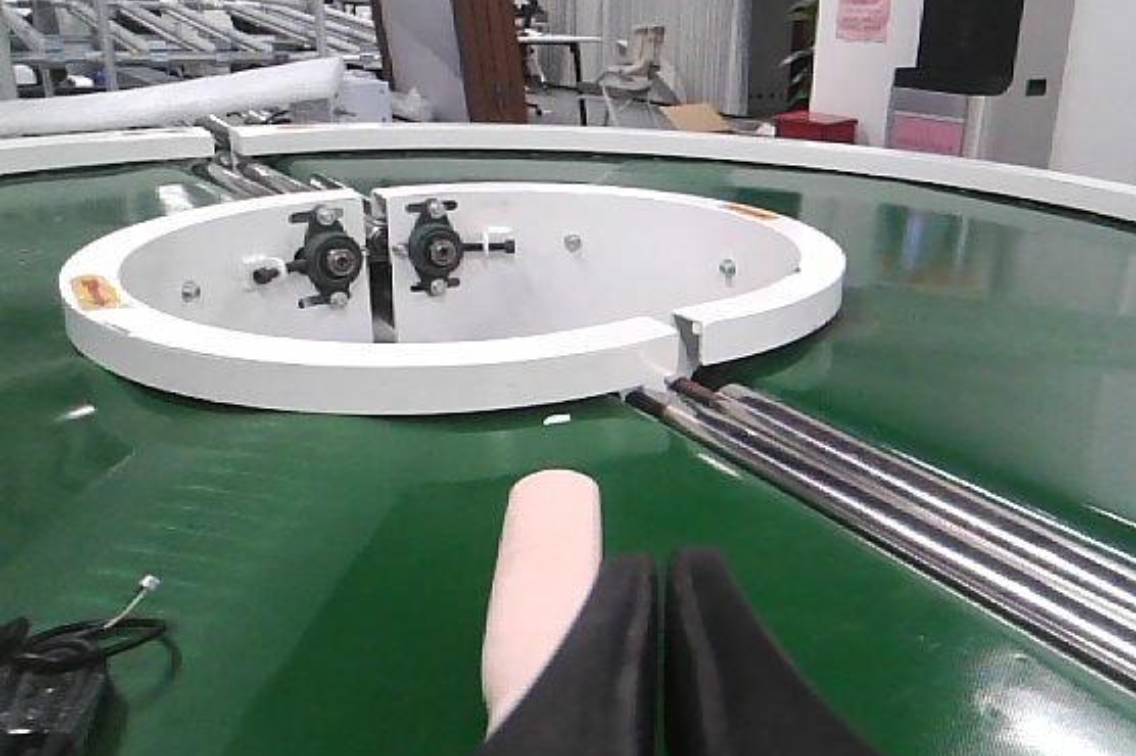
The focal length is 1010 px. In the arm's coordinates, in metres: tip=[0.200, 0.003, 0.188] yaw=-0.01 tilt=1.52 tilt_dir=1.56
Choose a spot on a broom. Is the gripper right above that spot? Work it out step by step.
Broom: at (542, 571)
Where the gripper would land: (657, 624)
Error right in the picture ≈ -0.033 m
Error up in the picture ≈ 0.203 m
Picture right, in the arm's axes = (cos(yaw), sin(yaw)) = (cos(-0.01), sin(-0.01)) = (1.000, -0.010)
Picture up, in the arm's axes = (-sin(yaw), cos(yaw)) = (0.010, 1.000)
Move = error right · picture right + error up · picture up = -0.033 · (1.000, -0.010) + 0.203 · (0.010, 1.000) = (-0.031, 0.203) m
New position = tip + move = (0.200, 0.003) + (-0.031, 0.203) = (0.169, 0.206) m
Distance to move = √((-0.031)² + 0.203²) = 0.205 m
Lined up (within 0.02 m)? 0.205 ≥ 0.02, so no
